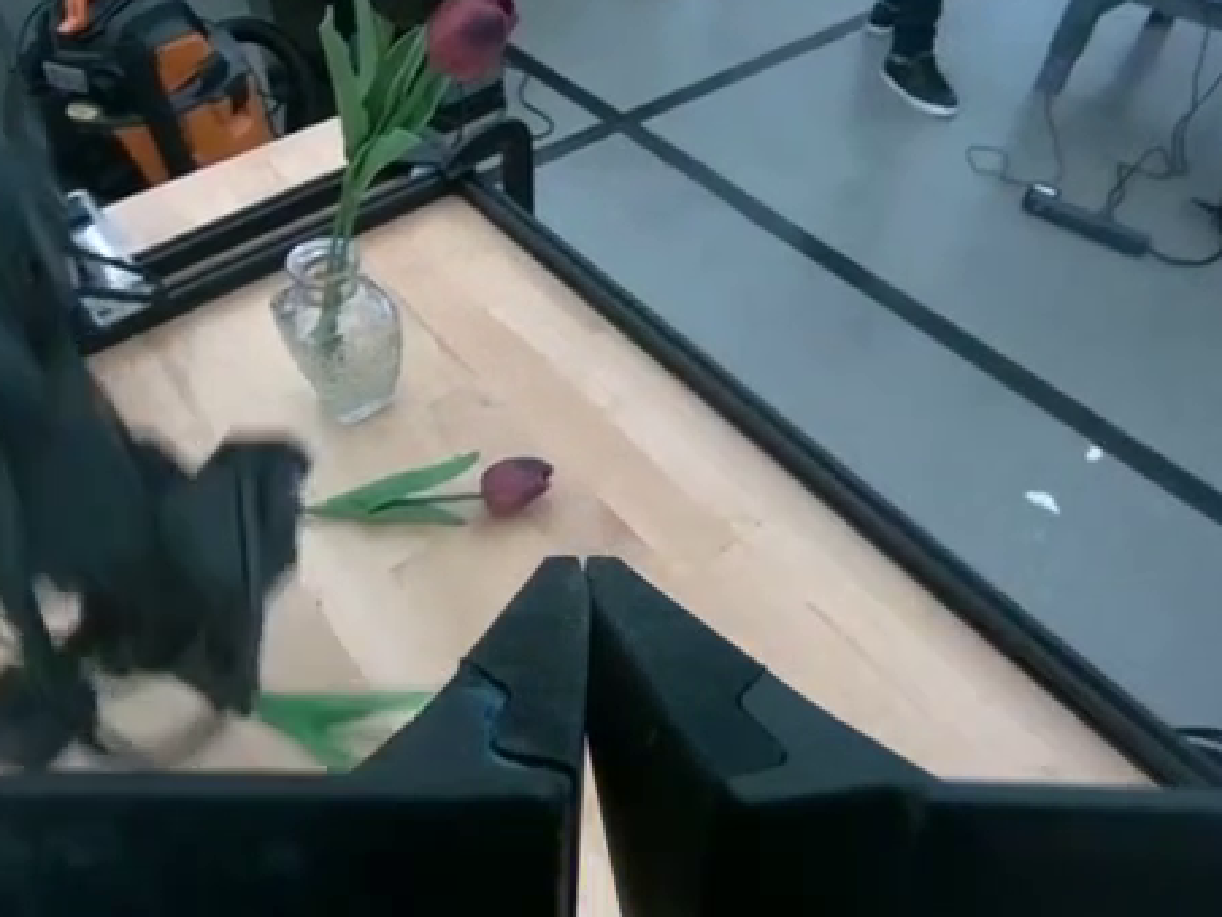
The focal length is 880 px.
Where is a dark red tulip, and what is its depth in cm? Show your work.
Location: (515, 480)
Edges: (482, 499), (550, 465)
Span in the image = √((550 − 482)² + (499 − 465)²) = 76 px
True span ≈ 4.8 cm
Depth = focal length × true span / span in the image = 880 × 4.8 / 76 = 55.6 cm
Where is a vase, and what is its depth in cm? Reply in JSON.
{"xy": [333, 312], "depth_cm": 55.7}
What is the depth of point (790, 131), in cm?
240.0
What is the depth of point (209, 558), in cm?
31.4
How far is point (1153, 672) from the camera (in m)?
1.364
